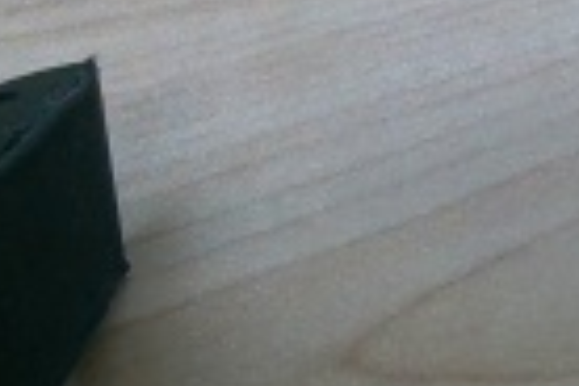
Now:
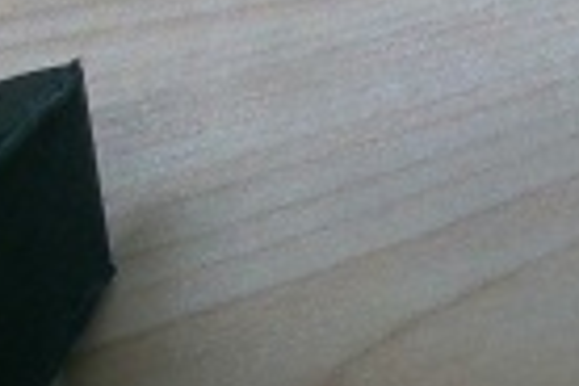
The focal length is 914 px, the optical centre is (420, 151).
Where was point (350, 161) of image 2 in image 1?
[361, 141]
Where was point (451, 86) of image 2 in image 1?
[457, 65]
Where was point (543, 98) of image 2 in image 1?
[548, 76]
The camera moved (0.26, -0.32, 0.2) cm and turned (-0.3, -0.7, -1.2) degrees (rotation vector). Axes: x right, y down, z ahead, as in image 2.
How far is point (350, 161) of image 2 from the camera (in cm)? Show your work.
Match in image 1: (361, 141)
Lens distortion: small
Without the rotation = (361, 141) rotated by (0.3, 0.7, 1.2) degrees = (372, 135)
Parallax in y = 135 - 161 = -26 px
Pixels from centre = 135 - 151 = -16 px
Depth = (focal length * move down - pixels from centre * move ahead) / parallax = (914 * (-0.32) - (-16) * 0.2) / (-26) = (-292.48 - (-3.2)) / (-26) = -289.28 / (-26) = 11.1 cm
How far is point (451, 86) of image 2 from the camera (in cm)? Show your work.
Match in image 1: (457, 65)
Lens distortion: small
Without the rotation = (457, 65) rotated by (0.3, 0.7, 1.2) degrees = (470, 61)
Parallax in y = 61 - 86 = -25 px
Pixels from centre = 61 - 151 = -90 px
Depth = (focal length * move down - pixels from centre * move ahead) / parallax = (914 * (-0.32) - (-90) * 0.2) / (-25) = (-292.48 - (-18)) / (-25) = -274.48 / (-25) = 11.0 cm
